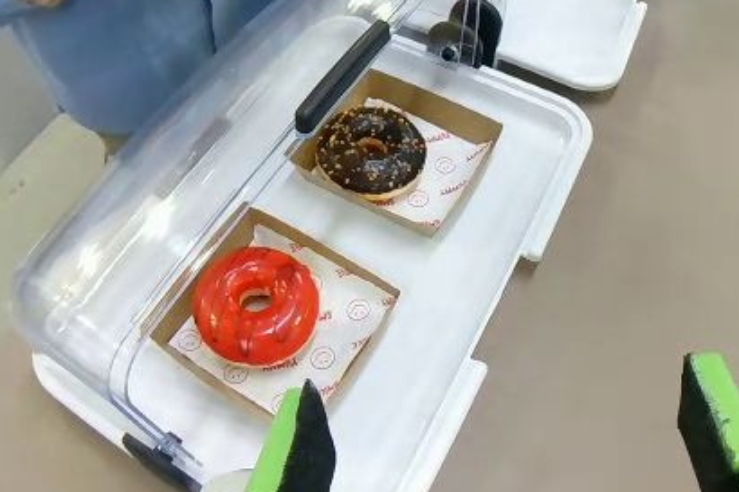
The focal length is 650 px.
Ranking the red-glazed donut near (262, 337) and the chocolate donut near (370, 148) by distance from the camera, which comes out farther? chocolate donut
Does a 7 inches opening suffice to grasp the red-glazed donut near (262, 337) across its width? Yep
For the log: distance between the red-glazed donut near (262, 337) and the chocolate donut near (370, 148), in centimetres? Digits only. 19.0
